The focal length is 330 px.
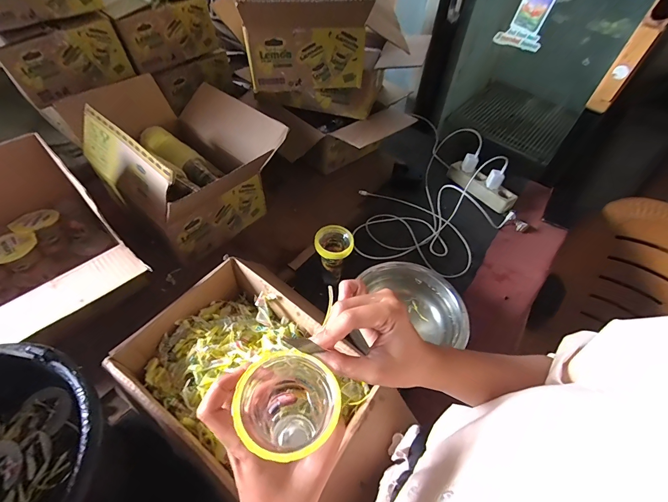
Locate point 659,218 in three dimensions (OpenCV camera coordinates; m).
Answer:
(0.947, -0.095, 0.967)

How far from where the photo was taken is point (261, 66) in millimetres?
692

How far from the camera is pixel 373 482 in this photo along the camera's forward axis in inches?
17.31

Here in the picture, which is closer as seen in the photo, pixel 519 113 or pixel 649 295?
pixel 649 295

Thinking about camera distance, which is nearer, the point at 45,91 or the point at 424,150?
the point at 45,91

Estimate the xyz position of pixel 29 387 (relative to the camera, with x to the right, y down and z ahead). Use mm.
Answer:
(-391, 174, 426)

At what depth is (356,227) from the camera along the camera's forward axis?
866mm

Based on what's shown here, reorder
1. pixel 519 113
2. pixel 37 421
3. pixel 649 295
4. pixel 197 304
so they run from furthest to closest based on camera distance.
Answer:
pixel 519 113 → pixel 649 295 → pixel 197 304 → pixel 37 421

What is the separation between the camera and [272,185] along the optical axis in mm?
830

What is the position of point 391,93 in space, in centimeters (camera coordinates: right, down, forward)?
(19.4, -52.9, 111.6)

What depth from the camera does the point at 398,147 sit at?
1014mm

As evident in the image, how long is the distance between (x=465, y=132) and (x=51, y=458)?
104.1 cm

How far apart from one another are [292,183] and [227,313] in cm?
38.0

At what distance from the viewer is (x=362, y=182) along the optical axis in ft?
3.153

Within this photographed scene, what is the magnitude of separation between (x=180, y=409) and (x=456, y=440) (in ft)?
1.288

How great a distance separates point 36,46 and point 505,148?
4.513 feet

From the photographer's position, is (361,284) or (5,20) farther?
(5,20)

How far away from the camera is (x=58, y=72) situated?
0.766 meters

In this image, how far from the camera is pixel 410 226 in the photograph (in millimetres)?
852

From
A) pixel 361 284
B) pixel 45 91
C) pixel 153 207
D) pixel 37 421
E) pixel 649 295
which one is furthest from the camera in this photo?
pixel 649 295

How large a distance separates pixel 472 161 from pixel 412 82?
0.338 metres

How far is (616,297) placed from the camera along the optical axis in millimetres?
1043

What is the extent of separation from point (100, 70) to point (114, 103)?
0.154 m
